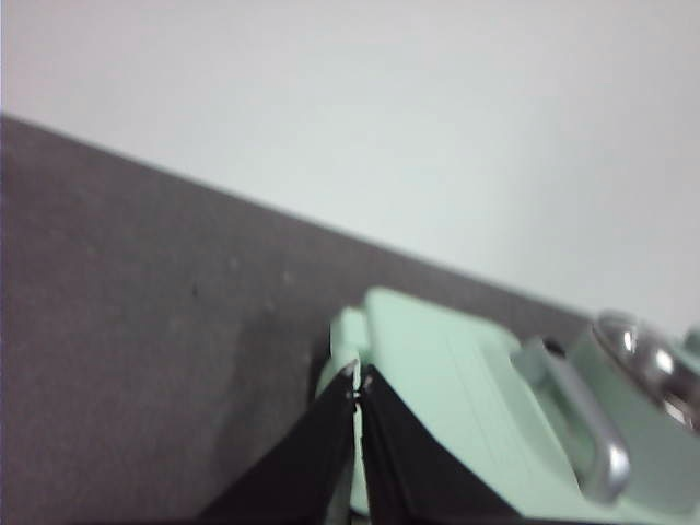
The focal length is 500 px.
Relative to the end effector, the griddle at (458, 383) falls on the right.
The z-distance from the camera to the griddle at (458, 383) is 379 mm.
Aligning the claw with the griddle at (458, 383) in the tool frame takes 76 mm right and 147 mm down.
